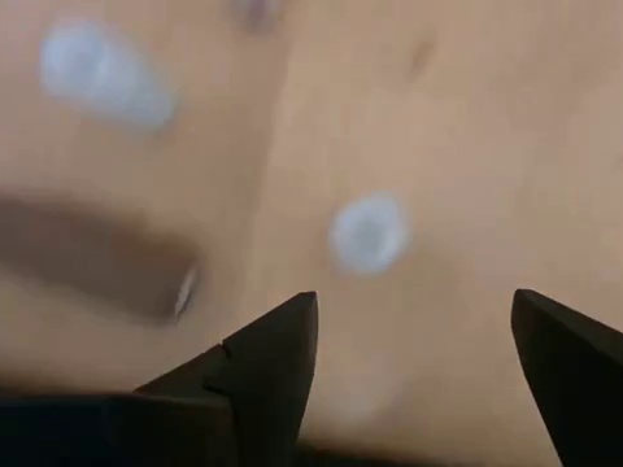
Q: how far ahead along the gripper direction is the brown roll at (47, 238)
Measure in cm. Leave out the unit.
A: 12.2
Q: find the forward offset of the white bottle at (99, 73) from the fingertips along the gripper's axis
Measure in cm. Leave out the unit.
A: 15.3
Q: how about the white bottle at (99, 73), up or down from the gripper axis in the gripper cam?
A: up
Q: In which direction and by how much should the end effector translate sideways to align with the brown roll? Measure in cm.
A: left by 19.5
Q: Say whether the white bottle at (99, 73) is left of the gripper.
A: yes
